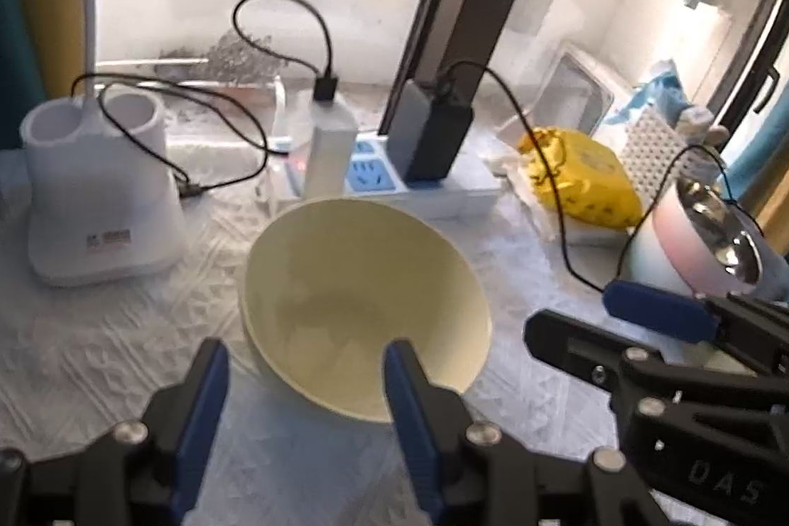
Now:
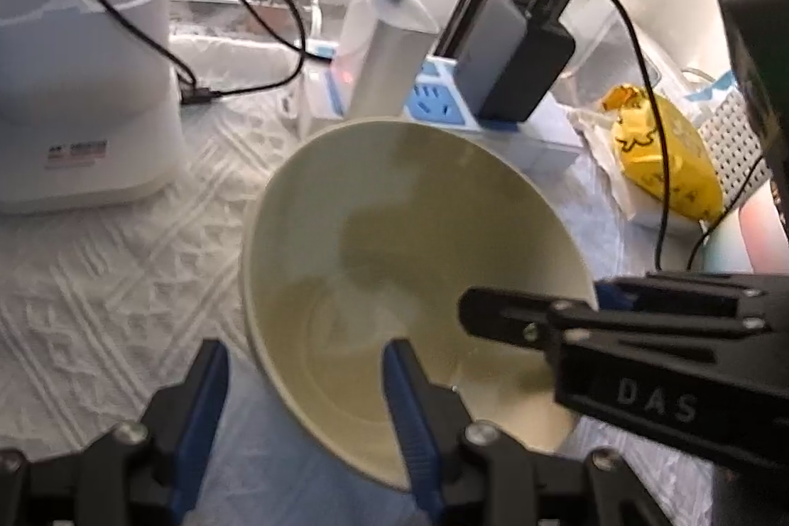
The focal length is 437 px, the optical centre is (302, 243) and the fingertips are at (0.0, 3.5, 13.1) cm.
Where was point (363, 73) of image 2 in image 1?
[310, 166]
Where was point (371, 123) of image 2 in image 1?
[321, 201]
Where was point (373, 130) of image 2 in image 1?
[323, 207]
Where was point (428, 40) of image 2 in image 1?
[354, 134]
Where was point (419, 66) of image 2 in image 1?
[352, 152]
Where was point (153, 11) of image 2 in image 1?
[156, 131]
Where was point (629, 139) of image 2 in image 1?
[541, 174]
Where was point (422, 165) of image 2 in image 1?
[361, 228]
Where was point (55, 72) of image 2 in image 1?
[89, 180]
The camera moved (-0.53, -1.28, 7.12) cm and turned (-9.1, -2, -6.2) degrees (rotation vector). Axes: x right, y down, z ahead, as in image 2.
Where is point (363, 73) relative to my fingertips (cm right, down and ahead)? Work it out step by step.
Same point in image 1: (310, 166)
Lens distortion: too large to triangulate
Estimated depth: about 17.2 cm
Right of the camera: about 2.6 cm
Down from the camera: about -7.1 cm
From the fingertips = (right, down, depth) - fingertips = (2.6, -7.1, 17.2) - (0.0, 3.5, 13.1) = (2.6, -10.6, 4.1) cm
Between the fingers? no
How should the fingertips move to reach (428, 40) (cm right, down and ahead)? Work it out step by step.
Same point in image 1: (354, 134)
Lens distortion: too large to triangulate
Estimated depth: about 15.7 cm
Right of the camera: about 5.1 cm
Down from the camera: about -8.2 cm
From the fingertips = (right, down, depth) - fingertips = (5.1, -8.2, 15.7) - (0.0, 3.5, 13.1) = (5.1, -11.7, 2.6) cm
Between the fingers? no
